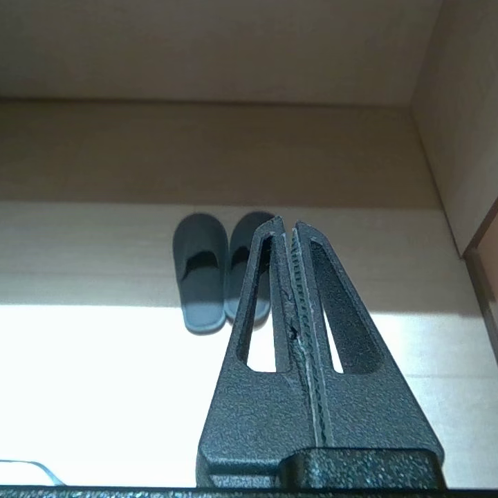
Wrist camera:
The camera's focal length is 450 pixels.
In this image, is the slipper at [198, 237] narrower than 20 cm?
Yes
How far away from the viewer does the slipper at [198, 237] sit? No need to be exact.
86 cm
